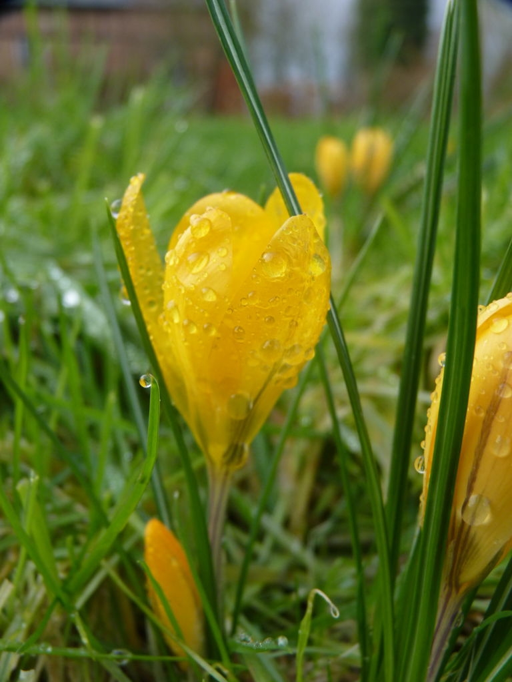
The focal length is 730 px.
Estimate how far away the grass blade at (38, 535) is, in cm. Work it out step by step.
Opposite edges: (31, 471), (55, 584)
Physical size ≈ 2.3 cm
Size in the image = √((55 − 31)² + (584 − 471)²) = 116 px
Depth = focal length × physical size ÷ size in the image = 730 × 2.3 ÷ 116 = 14.5 cm
